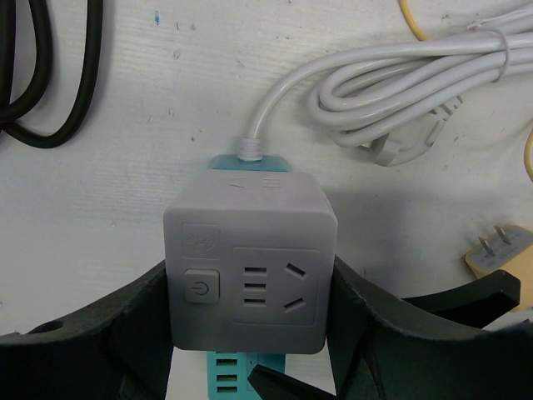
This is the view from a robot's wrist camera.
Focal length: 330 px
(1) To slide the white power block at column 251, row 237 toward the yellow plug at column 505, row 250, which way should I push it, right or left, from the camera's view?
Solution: right
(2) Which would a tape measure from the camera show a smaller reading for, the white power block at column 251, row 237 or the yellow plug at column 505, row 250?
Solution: the white power block
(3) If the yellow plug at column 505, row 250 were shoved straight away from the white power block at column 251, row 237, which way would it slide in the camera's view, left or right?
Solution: right
